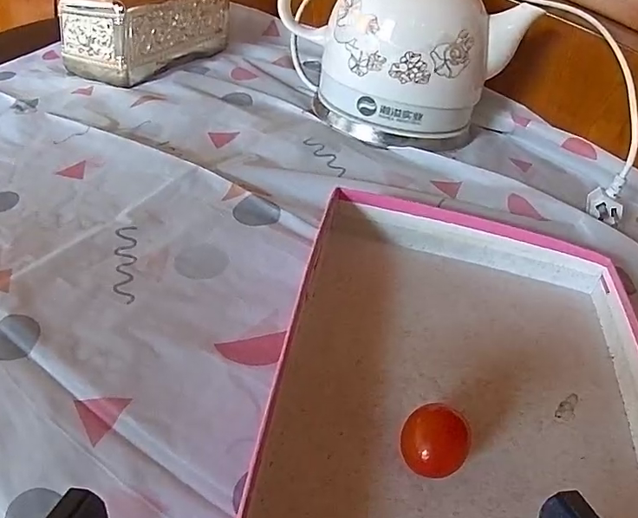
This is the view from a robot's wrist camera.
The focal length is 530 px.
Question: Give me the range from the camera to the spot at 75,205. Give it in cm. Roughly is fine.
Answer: Estimated at 33 centimetres.

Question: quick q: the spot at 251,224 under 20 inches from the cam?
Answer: Yes.

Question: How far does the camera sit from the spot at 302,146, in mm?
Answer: The spot at 302,146 sits about 420 millimetres away.

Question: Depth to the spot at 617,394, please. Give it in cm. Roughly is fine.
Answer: Close to 25 centimetres.

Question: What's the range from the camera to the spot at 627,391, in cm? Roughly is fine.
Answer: 25 centimetres or so.

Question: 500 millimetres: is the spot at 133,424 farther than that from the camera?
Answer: No.

